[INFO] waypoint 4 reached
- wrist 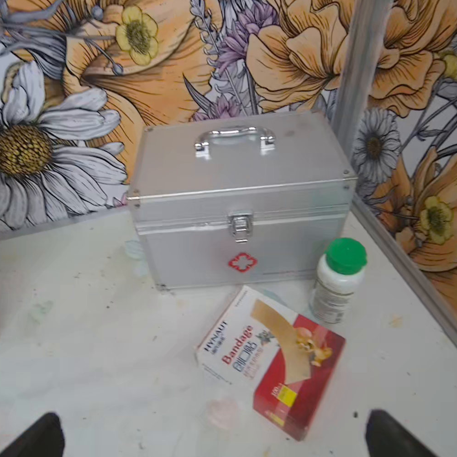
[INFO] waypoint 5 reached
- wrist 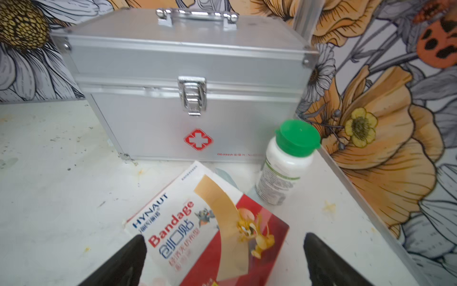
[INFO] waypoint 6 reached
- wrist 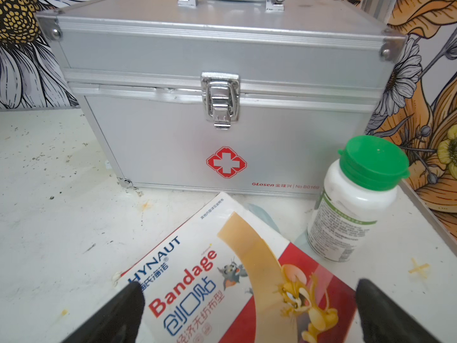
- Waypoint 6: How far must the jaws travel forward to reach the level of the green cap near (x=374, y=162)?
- Counting only the direction the gripper points, the green cap near (x=374, y=162) is ahead of the jaw tips by 0.064m.
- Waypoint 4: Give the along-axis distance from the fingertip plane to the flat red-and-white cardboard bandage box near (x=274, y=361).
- The flat red-and-white cardboard bandage box near (x=274, y=361) lies ahead of the gripper tips, along the gripper axis, by 0.181m.
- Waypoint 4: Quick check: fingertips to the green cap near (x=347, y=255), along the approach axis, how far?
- The along-axis distance from the fingertips to the green cap near (x=347, y=255) works out to 0.232m.
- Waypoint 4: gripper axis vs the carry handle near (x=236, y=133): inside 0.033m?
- no
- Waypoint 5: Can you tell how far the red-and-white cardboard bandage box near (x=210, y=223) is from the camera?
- The camera is separated from the red-and-white cardboard bandage box near (x=210, y=223) by 0.161m.
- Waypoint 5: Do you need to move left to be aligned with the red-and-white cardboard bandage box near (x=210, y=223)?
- yes
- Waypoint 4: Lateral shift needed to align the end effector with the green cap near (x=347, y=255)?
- The off-center distance of the green cap near (x=347, y=255) from the gripper centerline is 0.142m right.
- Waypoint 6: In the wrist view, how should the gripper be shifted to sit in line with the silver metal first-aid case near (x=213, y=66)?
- In its own frame, the gripper should go toward the silver metal first-aid case near (x=213, y=66) by 0.028m left and 0.079m up.
